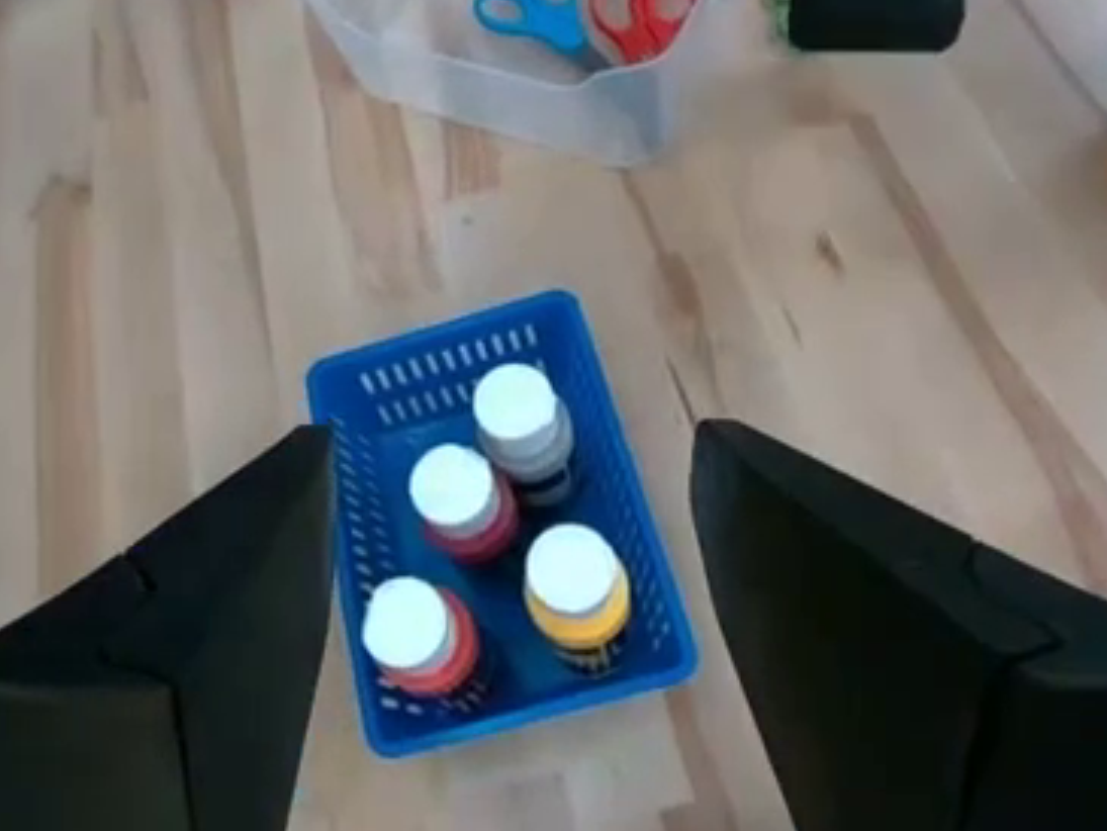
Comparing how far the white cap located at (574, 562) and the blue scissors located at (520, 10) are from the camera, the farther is the blue scissors.
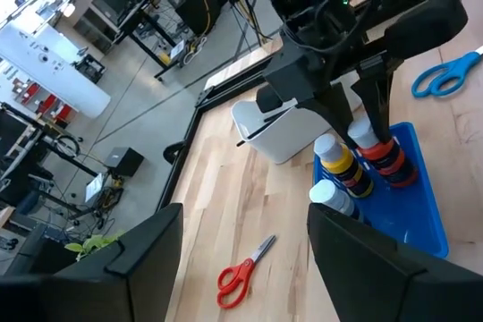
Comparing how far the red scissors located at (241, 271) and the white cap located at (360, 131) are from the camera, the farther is the red scissors.
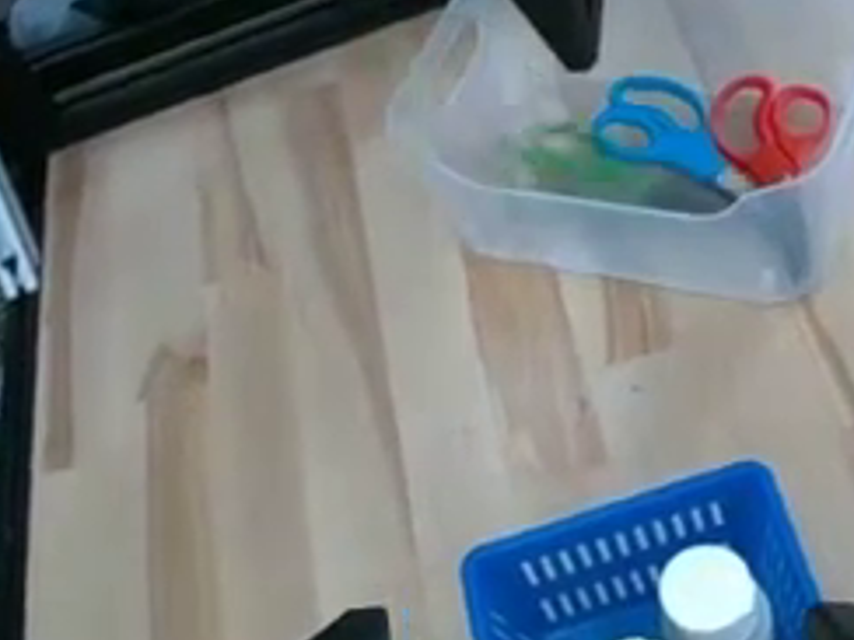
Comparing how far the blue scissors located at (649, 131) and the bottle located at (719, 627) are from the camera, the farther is the blue scissors.
